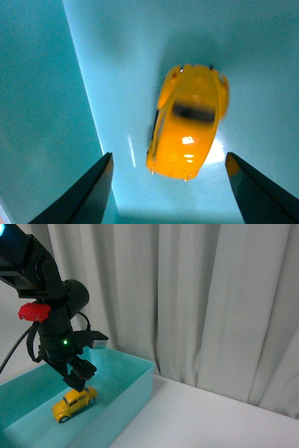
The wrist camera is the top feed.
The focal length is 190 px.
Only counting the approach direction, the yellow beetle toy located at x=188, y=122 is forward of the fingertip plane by 1.6 centimeters.
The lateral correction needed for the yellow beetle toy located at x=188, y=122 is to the right.
